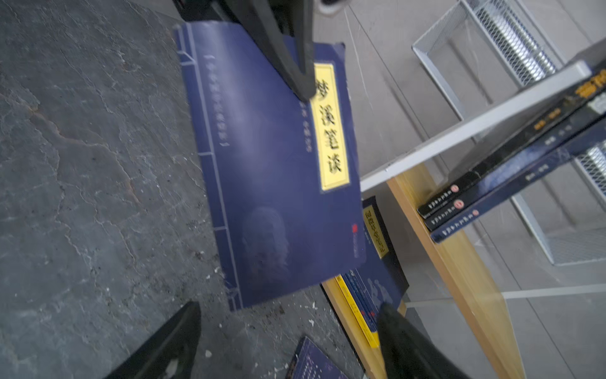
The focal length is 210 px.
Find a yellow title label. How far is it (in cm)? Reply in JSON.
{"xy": [325, 101], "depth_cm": 17.0}
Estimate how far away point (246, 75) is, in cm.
13.5
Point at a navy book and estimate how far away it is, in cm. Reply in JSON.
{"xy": [276, 145], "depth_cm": 15.2}
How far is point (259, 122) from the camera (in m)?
0.144
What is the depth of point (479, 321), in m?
0.237
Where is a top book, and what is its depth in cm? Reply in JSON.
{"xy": [520, 129], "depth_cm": 18.8}
